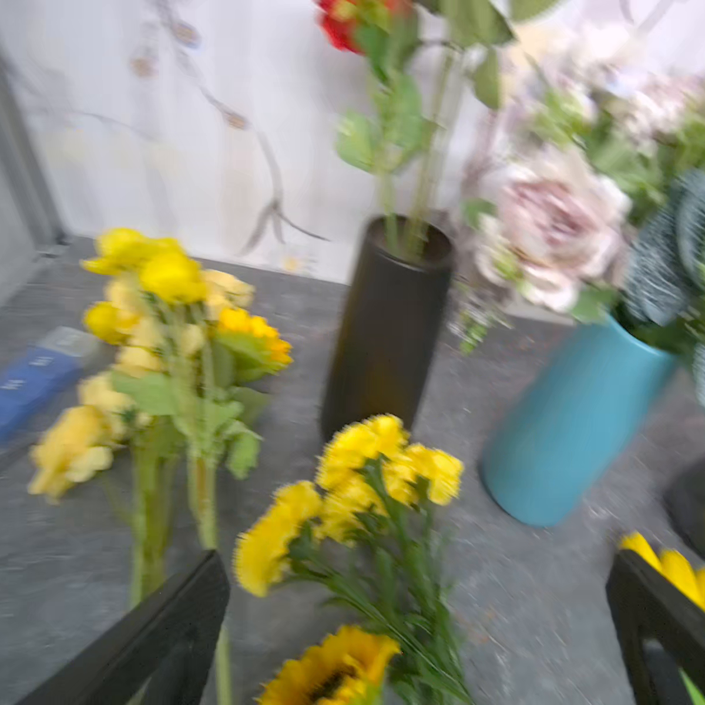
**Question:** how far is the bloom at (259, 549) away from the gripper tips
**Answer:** 0.202 m

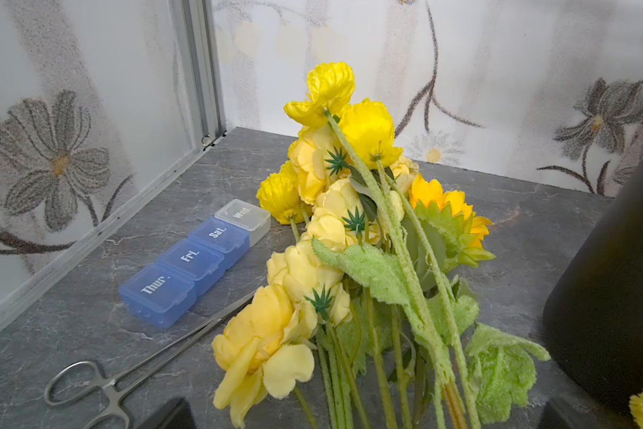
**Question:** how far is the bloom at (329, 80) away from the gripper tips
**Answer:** 0.186 m

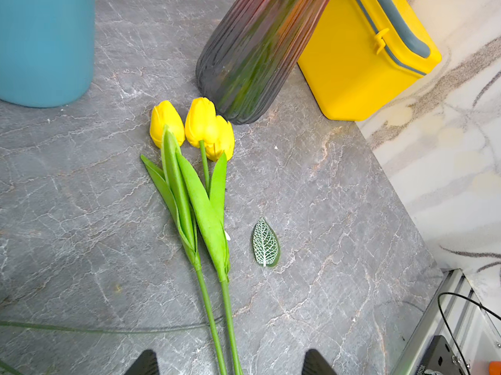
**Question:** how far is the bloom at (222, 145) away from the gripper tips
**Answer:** 0.209 m

